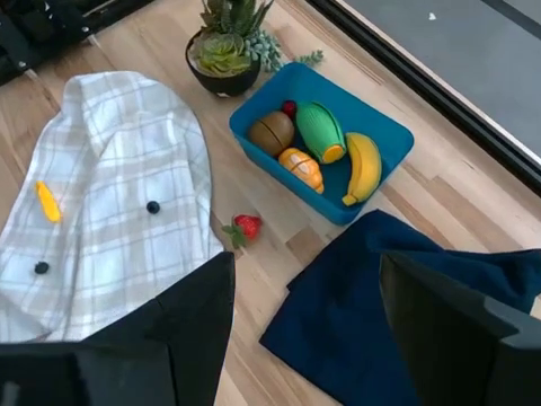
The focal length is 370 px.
Q: Viewed upside down, would the teal tupperware at pixel (336, 97) look lower in the photo than the red berry at pixel (245, 227)? Format: JSON
A: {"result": "yes"}
Q: To approach the red berry at pixel (245, 227) from the side away from the teal tupperware at pixel (336, 97), do I come in from the right or left, in the camera view? Format: JSON
A: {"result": "left"}
Q: Pulling a string tight with the teal tupperware at pixel (336, 97) as the anchor and the red berry at pixel (245, 227) as the far end, which way does it stretch in the image, left or right? Format: JSON
A: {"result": "left"}
